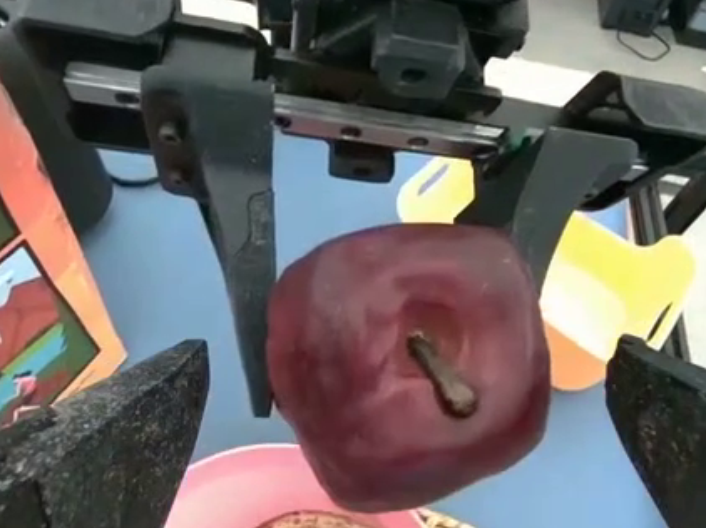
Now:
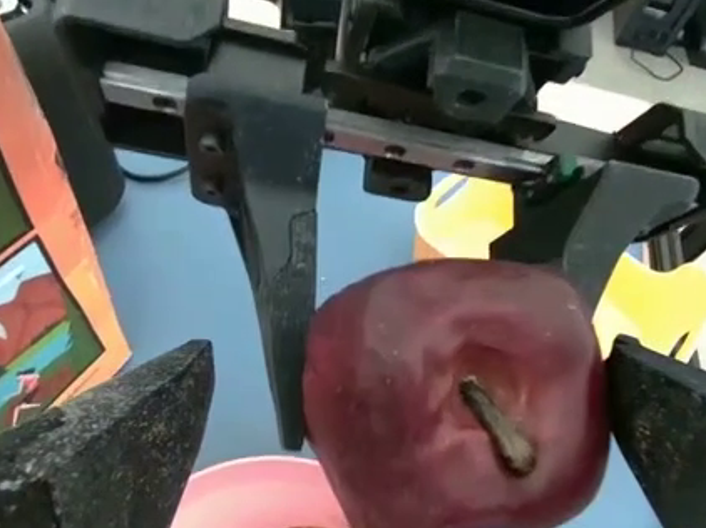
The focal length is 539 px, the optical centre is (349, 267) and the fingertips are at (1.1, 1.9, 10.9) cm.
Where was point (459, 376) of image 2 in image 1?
[405, 331]
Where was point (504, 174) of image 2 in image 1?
[459, 149]
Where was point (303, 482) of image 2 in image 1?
[297, 467]
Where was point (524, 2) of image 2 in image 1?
out of view
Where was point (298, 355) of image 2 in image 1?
[261, 325]
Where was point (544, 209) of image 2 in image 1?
[498, 180]
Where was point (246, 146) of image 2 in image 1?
[201, 132]
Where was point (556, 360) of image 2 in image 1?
[494, 310]
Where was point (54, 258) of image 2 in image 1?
[43, 262]
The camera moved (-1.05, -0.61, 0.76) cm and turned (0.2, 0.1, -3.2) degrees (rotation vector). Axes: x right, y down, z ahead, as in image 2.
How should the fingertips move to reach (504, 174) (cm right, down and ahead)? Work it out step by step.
In image 1: (459, 149)
Lens distortion: small
Corrected for the turn = (459, 149) rotated by (-0.2, -0.1, 3.2) degrees = (464, 157)
Parallax in x = 464 - 504 = -40 px
Pixels from centre = 464 - 349 = 115 px
Depth = (focal length * move right - pixels from centre * move ahead) / parallax = (539 * (-1.05) - 115 * 0.76) / (-40) = (-565.95 - 87.4) / (-40) = -653.35 / (-40) = 16.3 cm
Right of the camera = (x - centre x) * depth / focal length = (504 - 349) * 16.3 / 539 = 4.7 cm
Down from the camera = (y - centre y) * depth / focal length = (174 - 267) * 16.3 / 539 = -2.8 cm
Offset = (right, down, depth) - fingertips = (4.7, -2.8, 16.3) - (1.1, 1.9, 10.9) = (3.6, -4.7, 5.4) cm
Is that point where the fingertips would close? no
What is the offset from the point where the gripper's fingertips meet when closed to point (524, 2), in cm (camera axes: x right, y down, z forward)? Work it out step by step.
In image 1: out of view, so can't triangulate
Depth ~ 11.7 cm
Right of the camera = (x - centre x) * depth / focal length = (524 - 349) * 11.7 / 539 = 3.8 cm
Down from the camera = (y - centre y) * depth / focal length = (2 - 267) * 11.7 / 539 = -5.8 cm
Offset = (right, down, depth) - fingertips = (3.8, -5.8, 11.7) - (1.1, 1.9, 10.9) = (2.7, -7.7, 0.8) cm
Is that point where the fingertips would close? no
